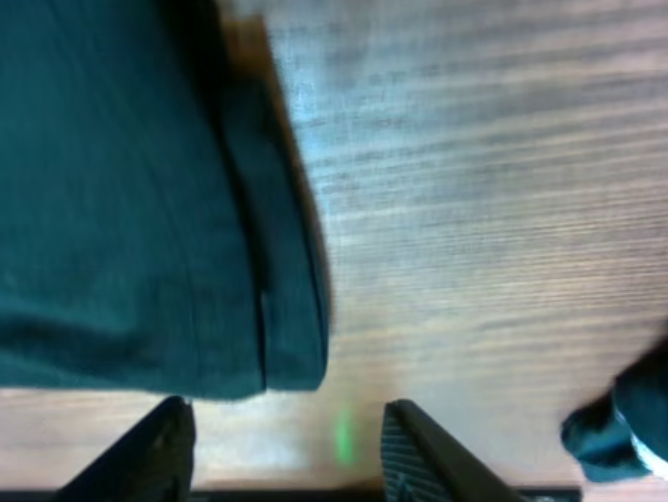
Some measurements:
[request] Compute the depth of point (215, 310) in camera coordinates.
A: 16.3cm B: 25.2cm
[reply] A: 16.3cm
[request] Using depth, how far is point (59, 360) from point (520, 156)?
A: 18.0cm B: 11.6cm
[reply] A: 18.0cm
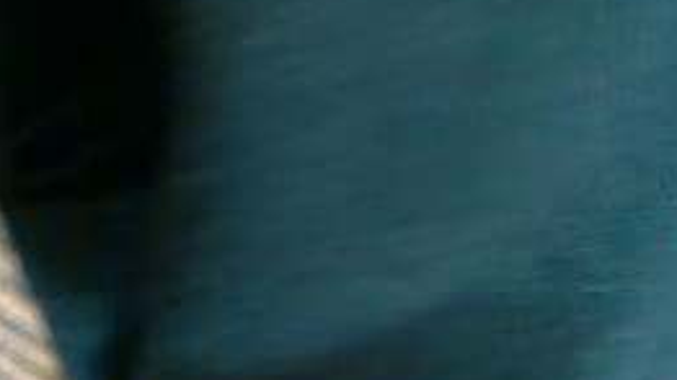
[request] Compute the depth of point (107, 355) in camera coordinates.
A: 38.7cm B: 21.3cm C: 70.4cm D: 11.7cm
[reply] D: 11.7cm
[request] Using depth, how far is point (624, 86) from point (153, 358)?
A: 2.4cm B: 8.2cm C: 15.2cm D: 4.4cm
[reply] B: 8.2cm
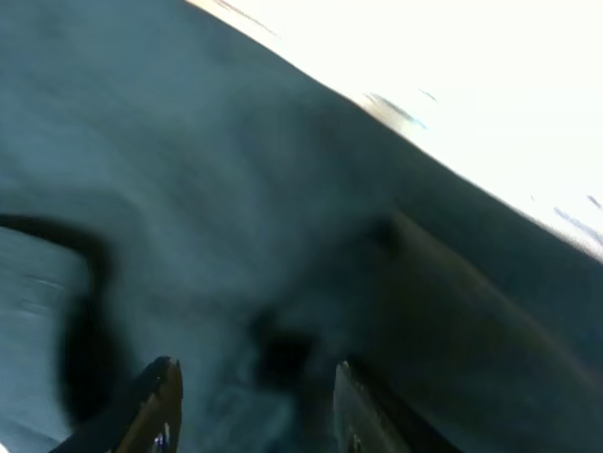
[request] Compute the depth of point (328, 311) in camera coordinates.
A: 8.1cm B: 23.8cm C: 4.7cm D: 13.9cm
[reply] D: 13.9cm
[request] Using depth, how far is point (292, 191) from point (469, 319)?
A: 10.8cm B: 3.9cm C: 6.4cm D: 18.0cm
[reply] C: 6.4cm
